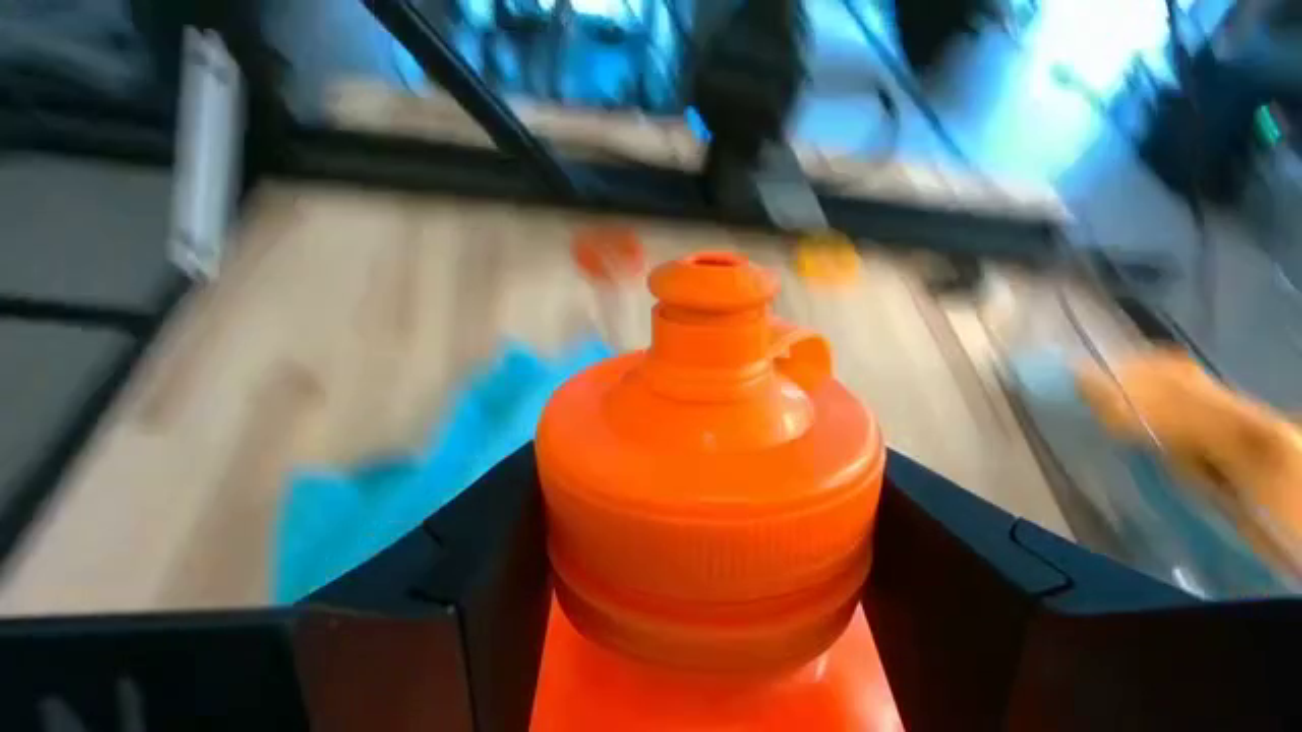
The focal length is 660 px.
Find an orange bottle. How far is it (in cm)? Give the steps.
Position in the image: (713, 450)
Endpoints: (544, 492), (879, 492)
Size in the image = 879 - 544 = 335 px
Real size ≈ 4.1 cm
Depth = focal length × real size / size in the image = 660 × 4.1 / 335 = 8.1 cm
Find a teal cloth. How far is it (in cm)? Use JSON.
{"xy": [350, 511], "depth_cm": 29.7}
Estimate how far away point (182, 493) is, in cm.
32.2
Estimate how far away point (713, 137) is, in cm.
52.2
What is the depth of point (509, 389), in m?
0.365
